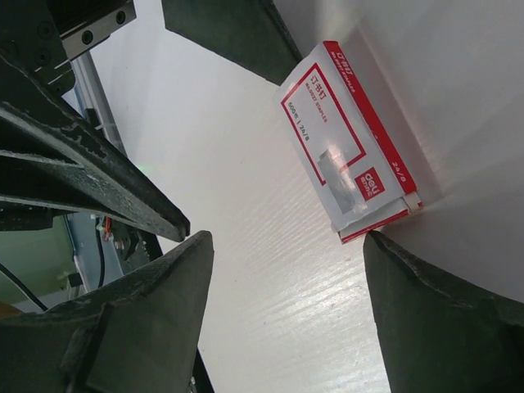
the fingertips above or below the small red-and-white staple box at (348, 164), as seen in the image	Below.
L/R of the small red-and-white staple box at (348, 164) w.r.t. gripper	Right.
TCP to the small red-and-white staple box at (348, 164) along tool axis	0.6 inches.
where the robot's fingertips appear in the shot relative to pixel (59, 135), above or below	Below.
